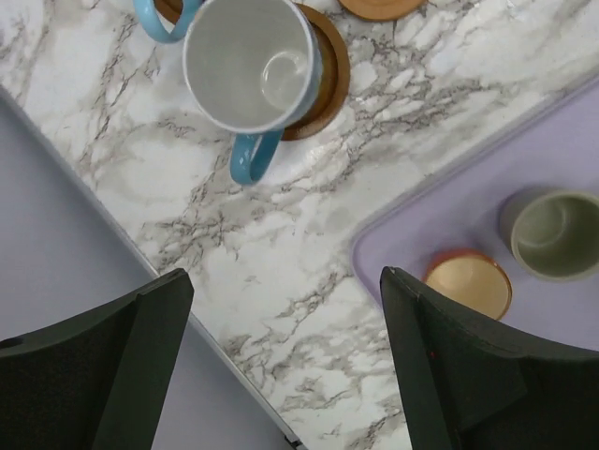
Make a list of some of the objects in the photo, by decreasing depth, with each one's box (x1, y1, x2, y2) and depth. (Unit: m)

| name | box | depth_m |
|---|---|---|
| blue mug | [135, 0, 323, 185] | 0.311 |
| round wooden coaster | [283, 4, 350, 141] | 0.305 |
| green cup | [500, 188, 599, 281] | 0.296 |
| lavender tray | [352, 82, 599, 351] | 0.284 |
| orange cup | [423, 248, 512, 320] | 0.275 |

